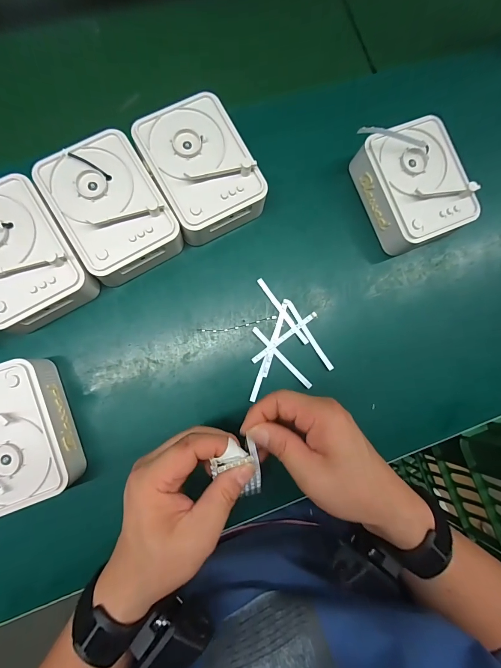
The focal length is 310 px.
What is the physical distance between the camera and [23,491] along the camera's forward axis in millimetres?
270

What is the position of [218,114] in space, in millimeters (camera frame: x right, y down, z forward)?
(-32, -221, 320)

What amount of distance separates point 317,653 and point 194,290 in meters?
0.32

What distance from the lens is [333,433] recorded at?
22.5 centimetres

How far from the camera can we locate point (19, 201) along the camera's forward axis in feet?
0.95

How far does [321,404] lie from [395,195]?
24.1 centimetres

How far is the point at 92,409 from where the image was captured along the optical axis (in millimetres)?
323

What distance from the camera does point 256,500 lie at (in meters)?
0.34

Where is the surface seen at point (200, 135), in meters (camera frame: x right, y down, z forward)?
(-0.050, -0.197, 0.315)

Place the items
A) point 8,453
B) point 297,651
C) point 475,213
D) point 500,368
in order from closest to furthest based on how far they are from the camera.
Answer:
point 297,651
point 8,453
point 475,213
point 500,368

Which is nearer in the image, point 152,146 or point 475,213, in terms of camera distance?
point 152,146

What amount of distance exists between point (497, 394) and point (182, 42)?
64.9 centimetres

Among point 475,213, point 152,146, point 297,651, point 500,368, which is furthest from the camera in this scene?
point 500,368

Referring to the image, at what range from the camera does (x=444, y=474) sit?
1.401 ft

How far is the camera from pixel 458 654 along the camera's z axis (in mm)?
209

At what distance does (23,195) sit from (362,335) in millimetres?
371

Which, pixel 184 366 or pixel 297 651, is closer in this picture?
pixel 297 651

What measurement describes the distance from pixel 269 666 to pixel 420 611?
12.1 centimetres

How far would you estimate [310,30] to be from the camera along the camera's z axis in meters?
0.44

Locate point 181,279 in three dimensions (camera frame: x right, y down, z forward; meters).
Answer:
(-0.075, -0.059, 0.345)

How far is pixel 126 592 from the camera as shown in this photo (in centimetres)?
20.8

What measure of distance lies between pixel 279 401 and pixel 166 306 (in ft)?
0.56

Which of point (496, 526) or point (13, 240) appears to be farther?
point (496, 526)
